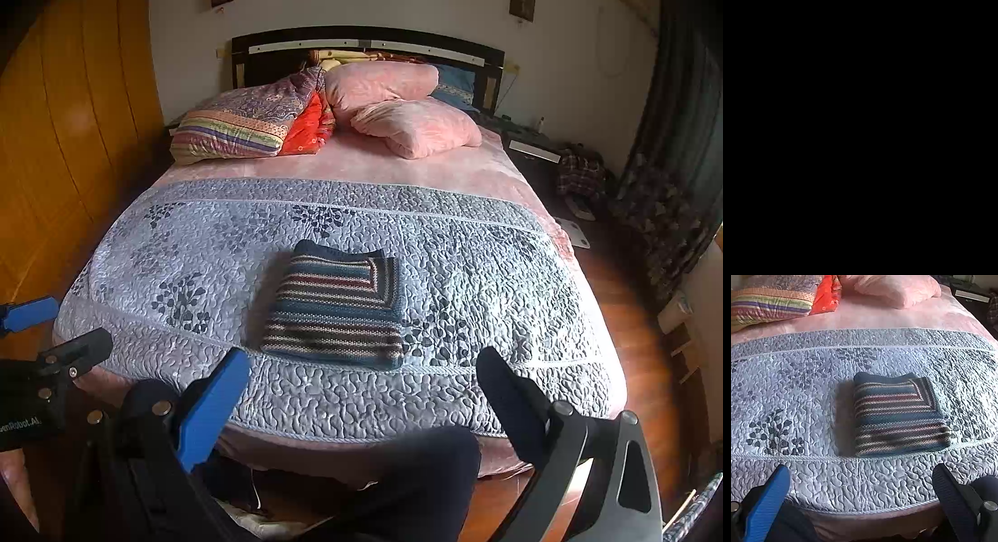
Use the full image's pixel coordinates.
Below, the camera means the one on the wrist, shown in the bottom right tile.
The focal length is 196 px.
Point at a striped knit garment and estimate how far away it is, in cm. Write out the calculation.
Location: (898, 413)
Opposite edges: (854, 414), (941, 411)
Size in pixels = sqrt((941 - 854)^2 + (414 - 411)^2) = 87 px
Real size: about 24.8 cm
Distance = focal length * real size / size in pixels = 196 * 24.8 / 87 = 55.9 cm
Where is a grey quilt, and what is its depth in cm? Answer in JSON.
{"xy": [765, 386], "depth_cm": 65.4}
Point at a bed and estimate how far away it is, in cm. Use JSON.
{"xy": [829, 491], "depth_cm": 44.4}
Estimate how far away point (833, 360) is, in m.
0.73
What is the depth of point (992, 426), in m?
0.56
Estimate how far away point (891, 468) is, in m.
0.49
